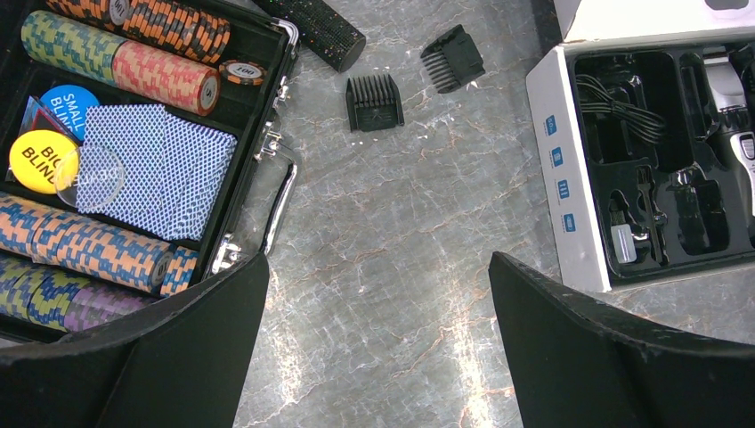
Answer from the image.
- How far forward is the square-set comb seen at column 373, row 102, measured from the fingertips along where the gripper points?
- 0.220 m
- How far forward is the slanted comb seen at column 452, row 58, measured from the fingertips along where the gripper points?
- 0.262 m
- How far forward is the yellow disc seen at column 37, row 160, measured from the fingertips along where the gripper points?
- 0.143 m
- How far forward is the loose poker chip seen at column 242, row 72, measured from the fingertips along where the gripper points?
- 0.215 m
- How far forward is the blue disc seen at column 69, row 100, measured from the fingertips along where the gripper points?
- 0.194 m
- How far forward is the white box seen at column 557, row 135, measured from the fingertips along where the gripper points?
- 0.185 m
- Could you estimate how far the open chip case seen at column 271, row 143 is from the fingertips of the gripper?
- 0.199 m
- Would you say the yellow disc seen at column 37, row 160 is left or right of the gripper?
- Left
